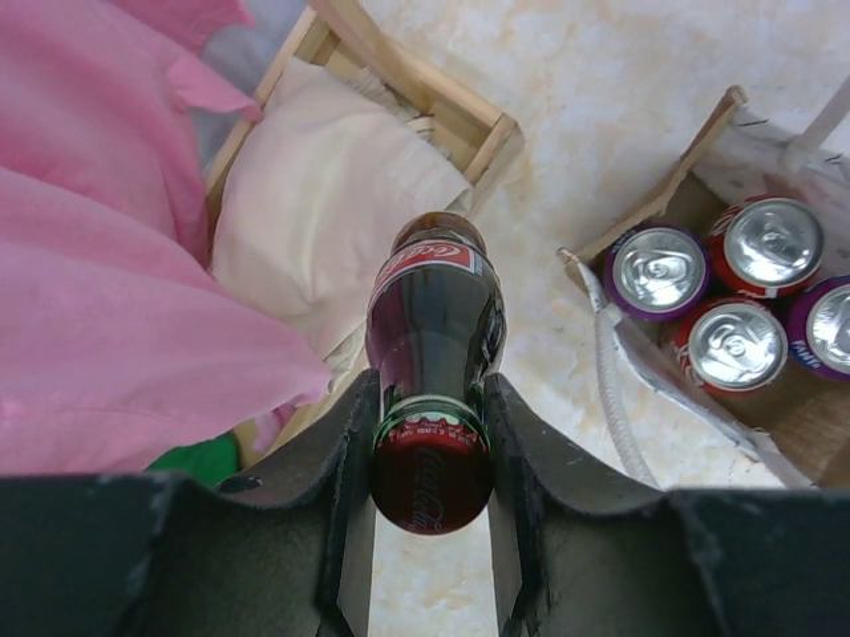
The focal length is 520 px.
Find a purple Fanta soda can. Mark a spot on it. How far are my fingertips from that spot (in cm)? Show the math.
Where the fingertips would meet: pixel (435, 386), depth ≈ 14.9 cm
Purple Fanta soda can: pixel (818, 319), depth ≈ 30.3 cm
Ahead = object depth - fingertip depth = 30.3 - 14.9 = 15.4 cm
Right of the fingertips ≈ 22.8 cm
Down from the fingertips ≈ -1.9 cm
Total distance = √(ahead² + right² + down²) = √(15.4² + 22.8² + (-1.9)²) = 27.6 cm
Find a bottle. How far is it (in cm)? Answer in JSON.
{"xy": [434, 324], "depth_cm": 14.8}
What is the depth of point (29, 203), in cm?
26.5
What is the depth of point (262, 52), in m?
0.520
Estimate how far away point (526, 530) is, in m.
0.071
